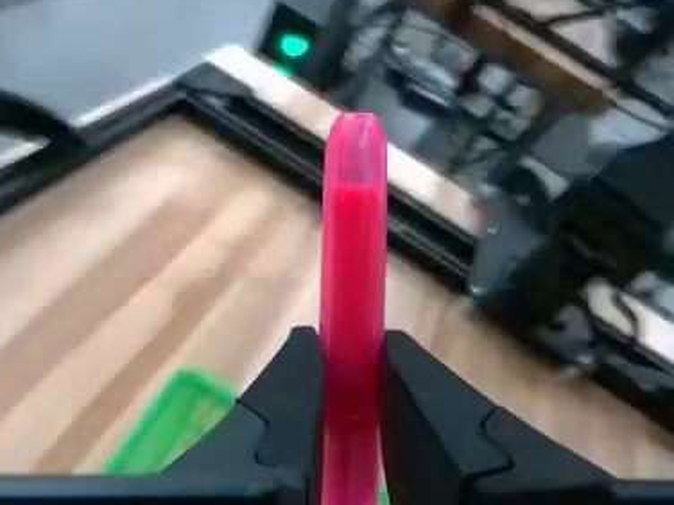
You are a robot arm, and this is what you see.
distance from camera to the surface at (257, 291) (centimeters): 40.9
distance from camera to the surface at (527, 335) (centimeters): 51.0
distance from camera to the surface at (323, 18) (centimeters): 183.5
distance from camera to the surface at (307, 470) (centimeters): 6.2
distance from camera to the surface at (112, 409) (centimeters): 30.2
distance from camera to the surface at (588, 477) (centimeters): 6.0
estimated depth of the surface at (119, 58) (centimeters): 210.7
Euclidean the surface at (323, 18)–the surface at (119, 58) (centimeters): 80.9
